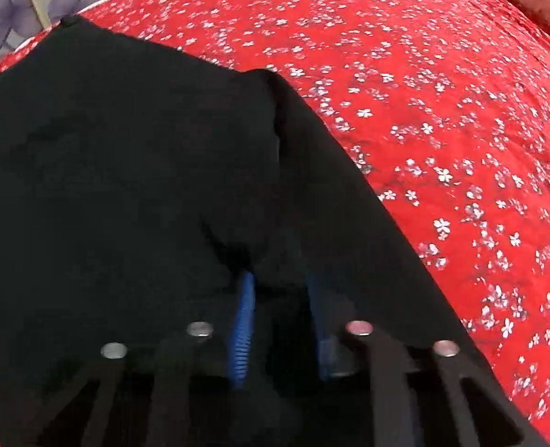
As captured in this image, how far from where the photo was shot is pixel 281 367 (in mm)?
105

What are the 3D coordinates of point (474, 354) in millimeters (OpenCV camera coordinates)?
(91, 62, 97)

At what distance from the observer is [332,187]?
14.3cm

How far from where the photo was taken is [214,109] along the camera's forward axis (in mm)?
169

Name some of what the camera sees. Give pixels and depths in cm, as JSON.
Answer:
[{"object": "red bedspread", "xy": [465, 133], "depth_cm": 15.8}]

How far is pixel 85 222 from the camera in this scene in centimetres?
13.4

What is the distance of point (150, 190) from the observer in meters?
0.14

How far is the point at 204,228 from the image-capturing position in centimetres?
13.5

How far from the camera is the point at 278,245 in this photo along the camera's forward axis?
0.13 meters

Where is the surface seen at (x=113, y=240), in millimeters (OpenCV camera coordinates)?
(-83, 10, 130)

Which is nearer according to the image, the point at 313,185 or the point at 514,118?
the point at 313,185

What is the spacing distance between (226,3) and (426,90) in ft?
0.74

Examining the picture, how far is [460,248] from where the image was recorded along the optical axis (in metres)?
0.12

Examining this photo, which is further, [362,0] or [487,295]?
[362,0]

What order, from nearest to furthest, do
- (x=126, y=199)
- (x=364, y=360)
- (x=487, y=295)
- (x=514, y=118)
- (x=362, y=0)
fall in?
(x=364, y=360) → (x=487, y=295) → (x=126, y=199) → (x=514, y=118) → (x=362, y=0)

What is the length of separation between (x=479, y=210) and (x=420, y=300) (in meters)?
0.07

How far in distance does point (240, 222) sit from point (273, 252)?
0.02m

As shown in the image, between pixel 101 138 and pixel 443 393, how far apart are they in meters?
0.22
